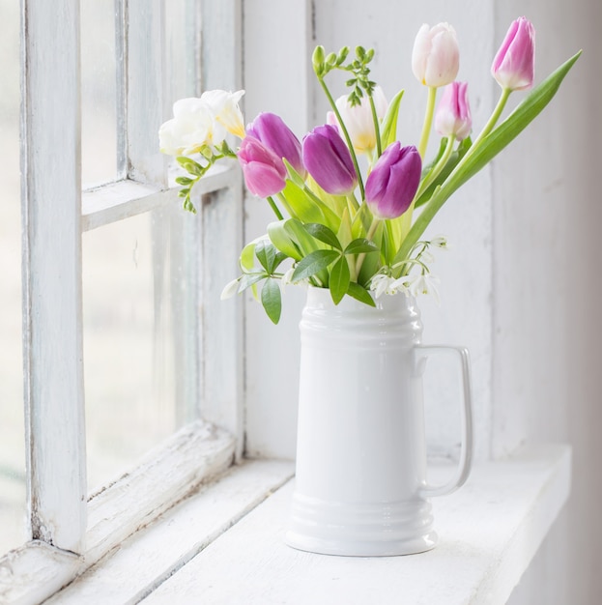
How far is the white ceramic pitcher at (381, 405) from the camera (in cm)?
182.8
